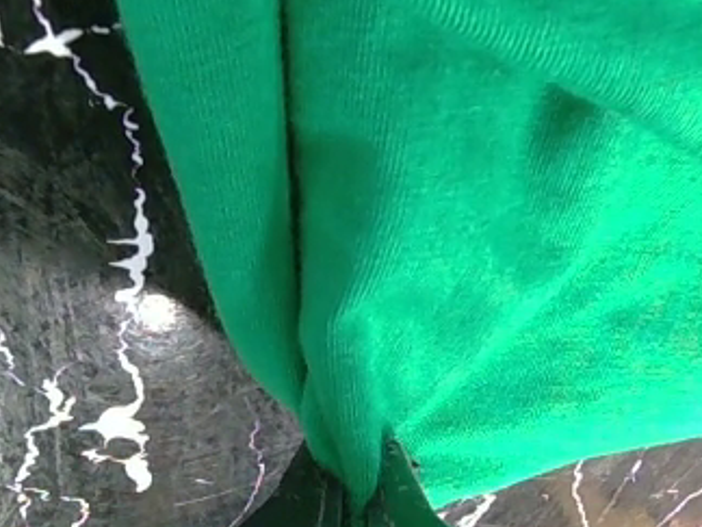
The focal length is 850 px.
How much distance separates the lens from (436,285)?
0.434 feet

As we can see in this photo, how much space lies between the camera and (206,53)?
0.099 m

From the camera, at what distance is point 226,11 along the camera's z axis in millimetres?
97

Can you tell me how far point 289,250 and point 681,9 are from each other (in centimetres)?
6.1

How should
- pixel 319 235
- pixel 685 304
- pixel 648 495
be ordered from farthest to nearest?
pixel 648 495
pixel 685 304
pixel 319 235

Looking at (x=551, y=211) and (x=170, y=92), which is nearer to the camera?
(x=170, y=92)

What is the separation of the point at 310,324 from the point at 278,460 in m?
0.053

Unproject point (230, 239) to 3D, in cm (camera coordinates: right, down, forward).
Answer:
(-1.6, -0.3, 11.6)

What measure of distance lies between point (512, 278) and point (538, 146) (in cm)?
2.3

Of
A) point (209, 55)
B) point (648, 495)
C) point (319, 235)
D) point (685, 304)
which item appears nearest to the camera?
point (209, 55)

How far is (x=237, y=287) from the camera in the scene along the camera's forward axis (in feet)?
0.401

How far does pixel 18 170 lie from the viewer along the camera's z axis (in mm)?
104

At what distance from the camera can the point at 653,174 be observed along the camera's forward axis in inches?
5.36

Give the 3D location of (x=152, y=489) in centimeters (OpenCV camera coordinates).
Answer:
(-3.8, 4.3, 15.9)

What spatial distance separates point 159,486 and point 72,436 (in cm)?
2.6

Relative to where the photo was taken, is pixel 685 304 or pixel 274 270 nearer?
pixel 274 270

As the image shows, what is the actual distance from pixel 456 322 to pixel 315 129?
0.143 ft

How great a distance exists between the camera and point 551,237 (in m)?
0.135

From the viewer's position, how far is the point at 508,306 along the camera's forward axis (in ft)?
0.465

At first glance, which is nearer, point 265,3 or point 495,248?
point 265,3

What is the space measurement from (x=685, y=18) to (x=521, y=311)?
0.053 metres

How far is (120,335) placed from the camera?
129 mm

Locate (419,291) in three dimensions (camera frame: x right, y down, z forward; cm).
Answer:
(1.1, 0.4, 13.1)
